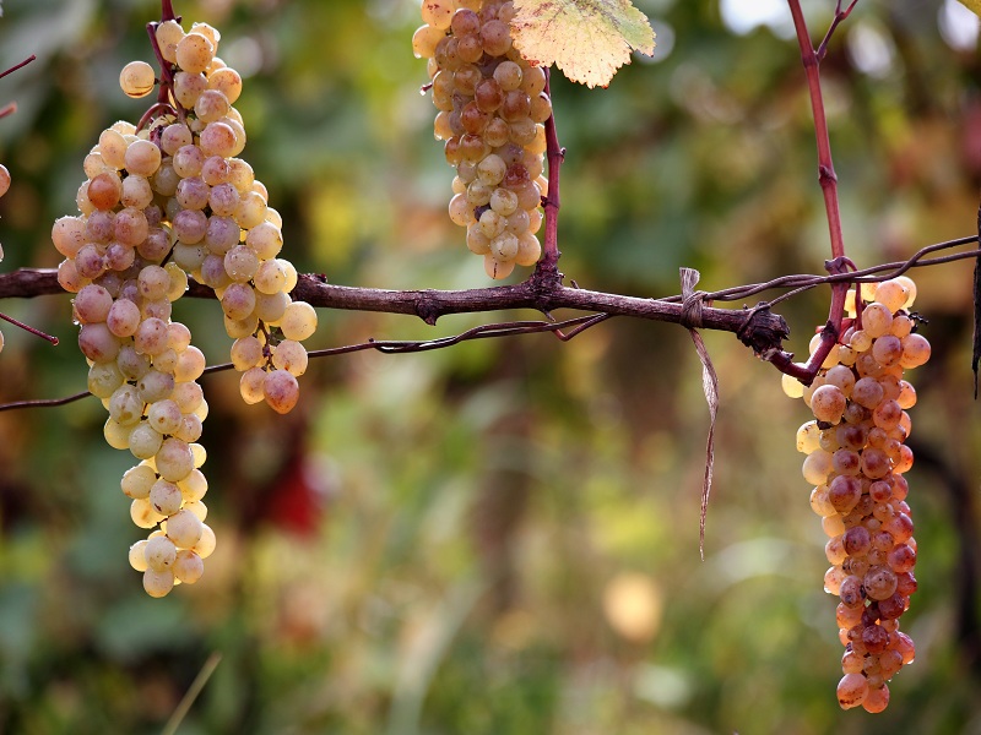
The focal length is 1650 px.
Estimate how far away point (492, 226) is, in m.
0.701
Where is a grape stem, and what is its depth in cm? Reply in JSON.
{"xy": [552, 199], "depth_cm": 73.1}
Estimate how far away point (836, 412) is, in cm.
67.2
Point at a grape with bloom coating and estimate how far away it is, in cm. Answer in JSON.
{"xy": [152, 261], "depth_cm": 64.9}
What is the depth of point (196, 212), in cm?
64.4
